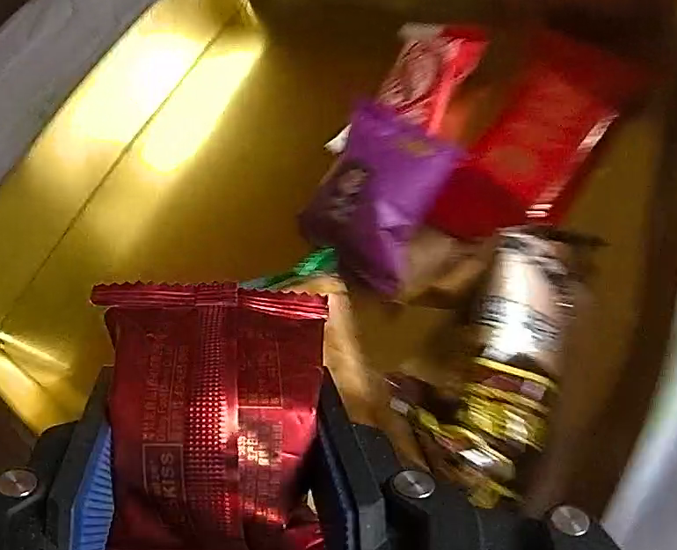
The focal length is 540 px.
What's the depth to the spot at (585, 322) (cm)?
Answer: It's roughly 18.4 cm from the lens.
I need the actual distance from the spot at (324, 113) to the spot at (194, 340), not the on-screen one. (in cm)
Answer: Roughly 18.3 cm in a straight line.
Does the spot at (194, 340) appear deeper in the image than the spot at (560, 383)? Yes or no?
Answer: No
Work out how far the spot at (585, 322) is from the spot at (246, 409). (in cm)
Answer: I'd say 13.9 cm.
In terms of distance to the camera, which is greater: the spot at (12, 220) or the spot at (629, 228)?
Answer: The spot at (12, 220) sits farther back.
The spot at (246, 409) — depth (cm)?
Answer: The depth is 9.7 cm.
